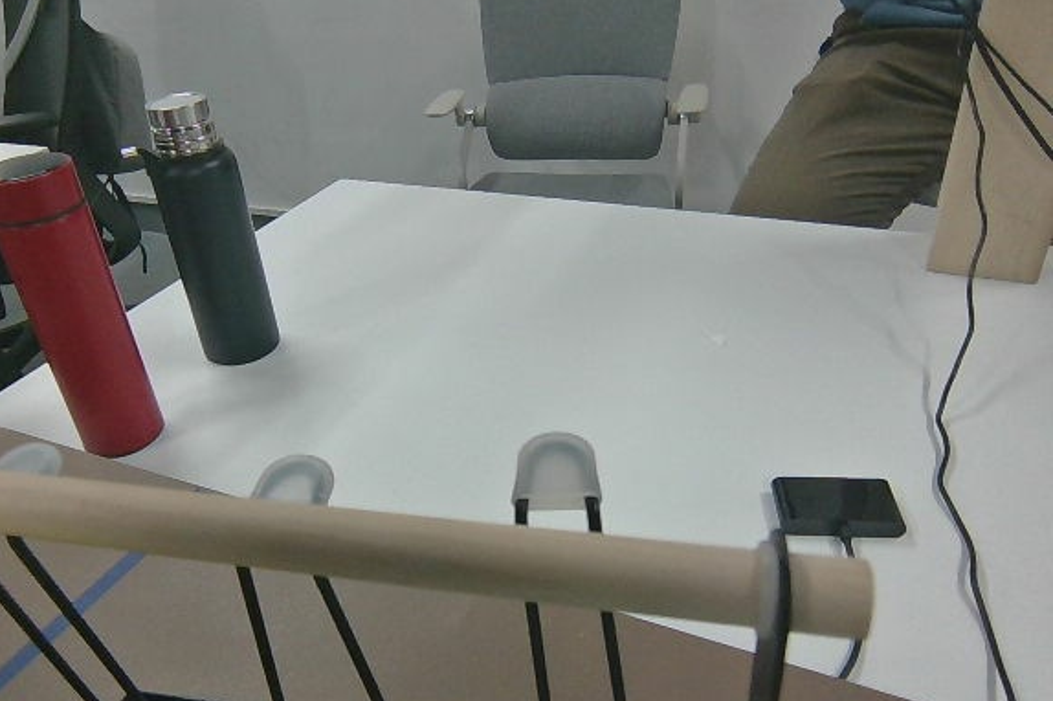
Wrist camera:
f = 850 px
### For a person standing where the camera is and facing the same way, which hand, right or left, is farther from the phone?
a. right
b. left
b

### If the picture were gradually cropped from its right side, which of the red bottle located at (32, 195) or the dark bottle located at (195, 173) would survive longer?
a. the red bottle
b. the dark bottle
a

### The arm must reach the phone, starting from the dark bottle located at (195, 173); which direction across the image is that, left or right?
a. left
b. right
b

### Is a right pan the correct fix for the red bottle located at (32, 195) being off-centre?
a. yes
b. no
b

